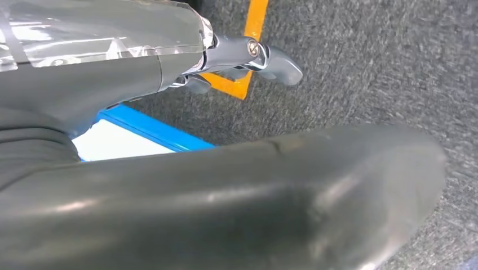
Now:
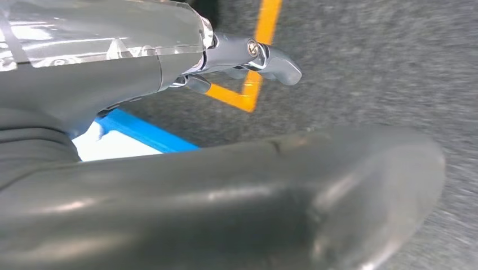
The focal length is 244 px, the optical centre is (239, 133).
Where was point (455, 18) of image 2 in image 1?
out of view
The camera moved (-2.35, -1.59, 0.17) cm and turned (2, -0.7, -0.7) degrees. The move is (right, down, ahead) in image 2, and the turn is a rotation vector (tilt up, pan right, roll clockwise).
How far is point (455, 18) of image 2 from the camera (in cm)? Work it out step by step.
Match in image 1: out of view, so can't triangulate
Estimated depth ≈ 16.5 cm
